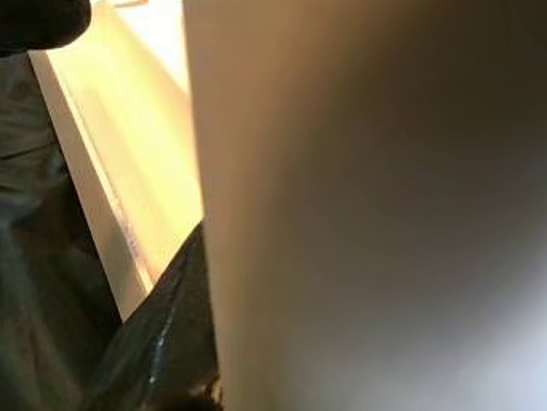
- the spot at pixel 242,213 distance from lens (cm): 6.0
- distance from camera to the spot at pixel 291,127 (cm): 5.3
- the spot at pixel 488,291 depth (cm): 5.4
